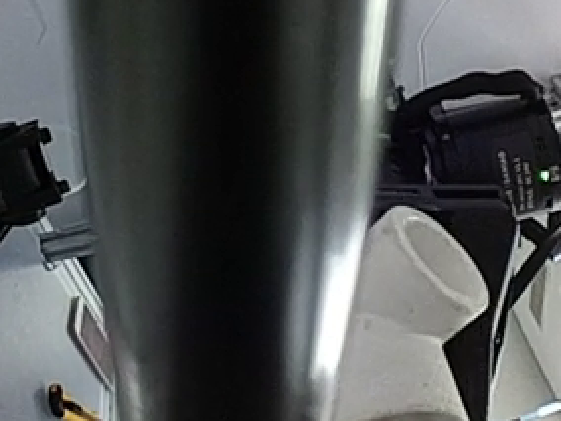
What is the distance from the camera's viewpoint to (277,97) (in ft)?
0.13

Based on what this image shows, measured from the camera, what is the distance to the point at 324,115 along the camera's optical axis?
0.134ft

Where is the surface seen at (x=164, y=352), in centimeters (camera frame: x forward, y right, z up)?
(4.7, -0.8, -1.0)

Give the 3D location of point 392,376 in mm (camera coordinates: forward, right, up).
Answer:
(153, 26, -39)

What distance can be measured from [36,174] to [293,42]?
1.796 ft

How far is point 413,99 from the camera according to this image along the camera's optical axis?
0.33 meters

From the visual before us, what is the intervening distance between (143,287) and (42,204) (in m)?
0.54

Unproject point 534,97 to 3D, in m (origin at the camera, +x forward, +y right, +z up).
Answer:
(0.282, 0.113, 0.047)

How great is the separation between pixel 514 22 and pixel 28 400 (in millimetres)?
725

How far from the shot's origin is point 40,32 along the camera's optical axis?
68.3cm

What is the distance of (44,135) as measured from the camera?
1.767ft

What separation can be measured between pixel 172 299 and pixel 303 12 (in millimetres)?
21

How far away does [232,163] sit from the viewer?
0.04m

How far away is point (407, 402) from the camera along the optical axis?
14.4 cm

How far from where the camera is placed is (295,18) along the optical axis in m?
0.04

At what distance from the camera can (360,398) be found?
5.82 inches
